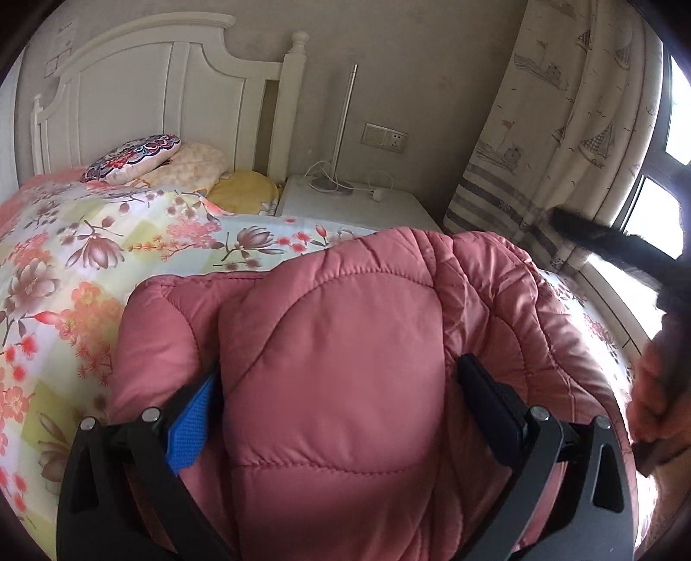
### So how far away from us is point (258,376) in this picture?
84mm

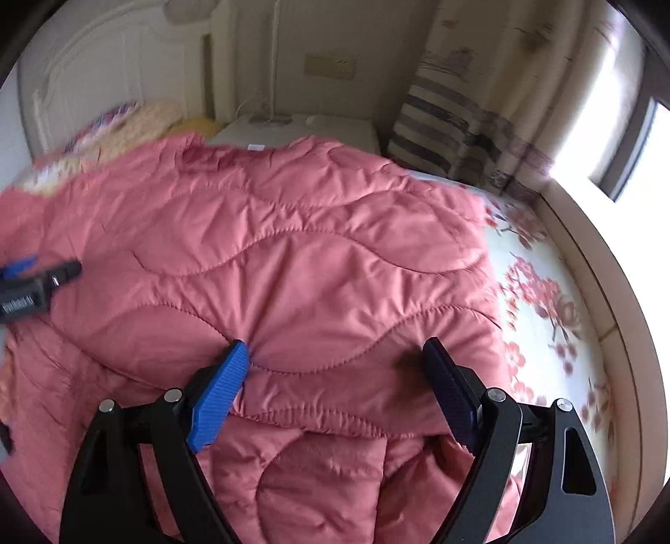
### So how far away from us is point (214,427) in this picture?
70mm

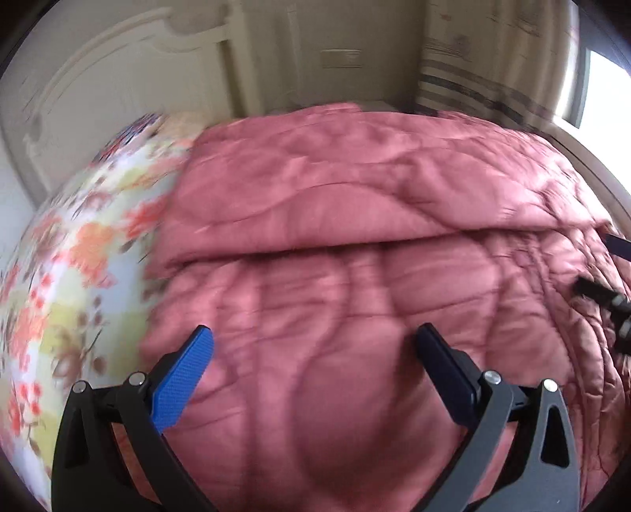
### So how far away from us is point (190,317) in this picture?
121mm

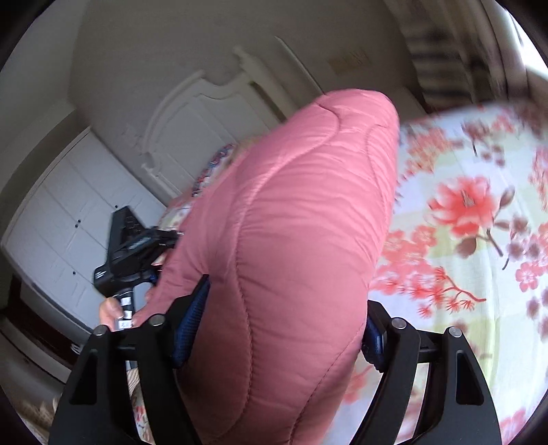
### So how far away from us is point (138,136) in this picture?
1500mm

